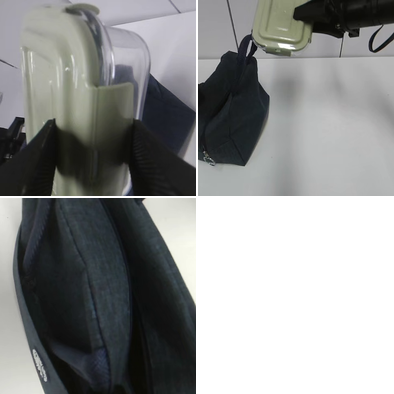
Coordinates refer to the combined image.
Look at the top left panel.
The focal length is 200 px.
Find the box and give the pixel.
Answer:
[70,81]

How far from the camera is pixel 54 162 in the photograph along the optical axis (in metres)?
0.10

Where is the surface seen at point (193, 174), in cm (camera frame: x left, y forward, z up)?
(-3.2, 6.8, -2.5)

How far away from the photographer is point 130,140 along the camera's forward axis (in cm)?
10.4

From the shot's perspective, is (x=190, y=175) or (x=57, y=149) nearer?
(x=190, y=175)

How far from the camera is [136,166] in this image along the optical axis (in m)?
0.10

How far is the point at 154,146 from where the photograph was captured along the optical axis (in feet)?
0.28

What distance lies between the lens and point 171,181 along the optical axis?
6.4 cm

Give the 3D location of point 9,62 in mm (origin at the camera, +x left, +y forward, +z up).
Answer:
(339, 759, 136)

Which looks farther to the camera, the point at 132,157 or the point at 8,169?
the point at 132,157

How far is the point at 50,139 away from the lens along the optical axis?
0.09 m

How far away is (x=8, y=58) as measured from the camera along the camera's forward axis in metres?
0.75

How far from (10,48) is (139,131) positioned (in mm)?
735

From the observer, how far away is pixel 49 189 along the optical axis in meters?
0.09

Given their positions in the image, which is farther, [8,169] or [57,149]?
[57,149]

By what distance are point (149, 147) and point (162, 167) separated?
14 millimetres

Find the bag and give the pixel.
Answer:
(163, 110)
